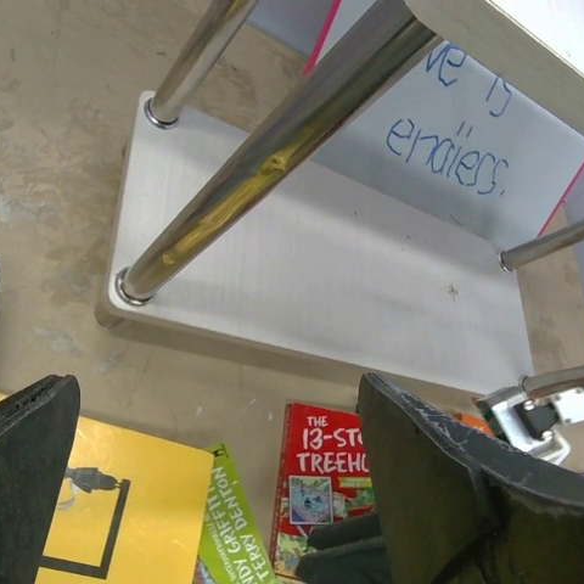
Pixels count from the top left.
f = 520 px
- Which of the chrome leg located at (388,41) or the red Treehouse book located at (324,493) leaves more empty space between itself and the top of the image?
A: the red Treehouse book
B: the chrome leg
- A
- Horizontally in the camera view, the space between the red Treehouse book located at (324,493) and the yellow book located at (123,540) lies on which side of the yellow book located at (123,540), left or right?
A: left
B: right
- B
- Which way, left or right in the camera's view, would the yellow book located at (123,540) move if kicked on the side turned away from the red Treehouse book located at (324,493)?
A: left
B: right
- B
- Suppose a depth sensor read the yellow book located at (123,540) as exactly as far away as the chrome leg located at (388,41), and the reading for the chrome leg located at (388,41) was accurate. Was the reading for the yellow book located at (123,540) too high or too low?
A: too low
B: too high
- A
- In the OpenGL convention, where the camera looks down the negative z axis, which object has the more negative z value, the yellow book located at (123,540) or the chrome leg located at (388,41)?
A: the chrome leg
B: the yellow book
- B
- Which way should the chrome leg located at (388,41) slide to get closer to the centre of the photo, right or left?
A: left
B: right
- A
